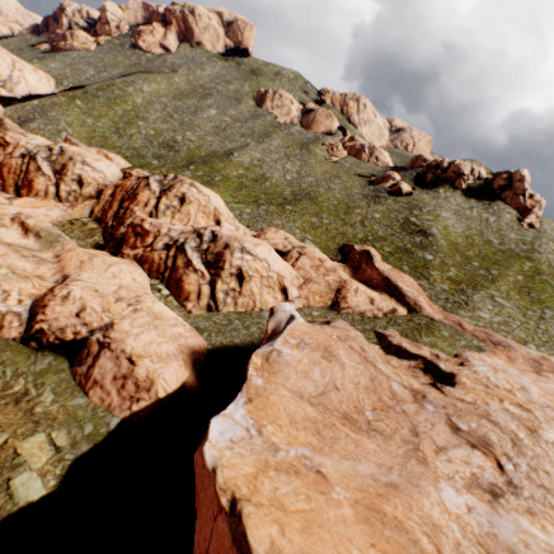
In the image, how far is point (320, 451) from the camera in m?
17.6

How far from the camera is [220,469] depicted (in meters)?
14.5

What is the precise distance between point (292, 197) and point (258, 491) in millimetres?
60169

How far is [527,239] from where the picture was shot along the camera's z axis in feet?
207

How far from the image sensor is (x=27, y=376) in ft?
94.2

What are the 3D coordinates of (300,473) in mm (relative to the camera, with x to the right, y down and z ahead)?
(949, 7451, 15377)

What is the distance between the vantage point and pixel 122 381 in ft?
91.5

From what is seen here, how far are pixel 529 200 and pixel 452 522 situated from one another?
72790 mm

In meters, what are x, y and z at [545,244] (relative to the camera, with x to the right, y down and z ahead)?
(43.64, -5.24, 62.83)

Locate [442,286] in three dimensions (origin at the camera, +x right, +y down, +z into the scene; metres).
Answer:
(20.24, 1.16, 47.94)

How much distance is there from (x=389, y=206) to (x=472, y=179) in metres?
19.3

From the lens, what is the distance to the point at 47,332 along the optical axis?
30925mm

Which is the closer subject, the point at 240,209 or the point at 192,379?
the point at 192,379

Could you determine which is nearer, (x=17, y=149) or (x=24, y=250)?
(x=24, y=250)

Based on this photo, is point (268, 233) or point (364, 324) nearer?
point (364, 324)

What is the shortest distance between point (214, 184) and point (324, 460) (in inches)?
2326

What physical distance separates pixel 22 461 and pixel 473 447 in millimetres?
23920

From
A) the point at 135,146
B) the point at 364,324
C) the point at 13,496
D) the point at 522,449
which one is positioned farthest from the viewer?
the point at 135,146

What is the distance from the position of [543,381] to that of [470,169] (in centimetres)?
5471

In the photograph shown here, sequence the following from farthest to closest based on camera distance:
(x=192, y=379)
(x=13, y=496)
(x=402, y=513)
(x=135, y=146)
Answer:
(x=135, y=146)
(x=192, y=379)
(x=13, y=496)
(x=402, y=513)

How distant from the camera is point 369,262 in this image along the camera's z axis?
158 ft

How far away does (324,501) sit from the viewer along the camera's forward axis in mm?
13905

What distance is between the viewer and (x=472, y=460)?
18870mm
